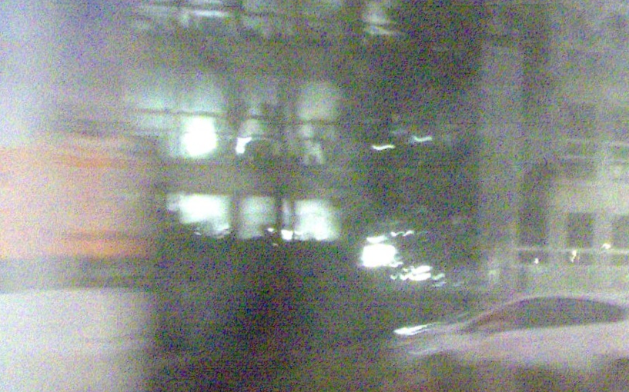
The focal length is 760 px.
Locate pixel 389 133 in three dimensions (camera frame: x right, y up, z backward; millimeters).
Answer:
(1559, 1229, -15929)

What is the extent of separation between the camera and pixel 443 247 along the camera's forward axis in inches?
586

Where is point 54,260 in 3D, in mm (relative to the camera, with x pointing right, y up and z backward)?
(-1968, -471, -5806)

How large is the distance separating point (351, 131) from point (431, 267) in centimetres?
333

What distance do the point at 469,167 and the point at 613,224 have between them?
46.9 ft

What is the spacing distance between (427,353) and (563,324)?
184 centimetres

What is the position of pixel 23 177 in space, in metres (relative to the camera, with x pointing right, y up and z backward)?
(-2.16, 0.13, -5.79)

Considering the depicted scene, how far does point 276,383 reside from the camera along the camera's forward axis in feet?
25.5

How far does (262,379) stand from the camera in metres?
7.82

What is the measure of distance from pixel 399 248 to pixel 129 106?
907 cm

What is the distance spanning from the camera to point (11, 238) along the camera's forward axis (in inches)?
226

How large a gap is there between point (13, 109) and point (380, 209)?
33.4 ft

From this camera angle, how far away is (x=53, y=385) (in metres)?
5.68

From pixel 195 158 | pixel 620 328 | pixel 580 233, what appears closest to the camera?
pixel 620 328

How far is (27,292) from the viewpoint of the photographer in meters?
5.72

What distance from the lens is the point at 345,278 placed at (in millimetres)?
14825

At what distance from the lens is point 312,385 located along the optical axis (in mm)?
7746

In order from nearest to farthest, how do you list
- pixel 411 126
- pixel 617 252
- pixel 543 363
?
pixel 543 363 → pixel 411 126 → pixel 617 252

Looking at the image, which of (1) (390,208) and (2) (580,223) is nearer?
(1) (390,208)

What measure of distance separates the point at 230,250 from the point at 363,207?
3532mm

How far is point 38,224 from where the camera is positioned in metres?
5.80

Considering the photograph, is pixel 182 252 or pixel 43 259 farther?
pixel 182 252
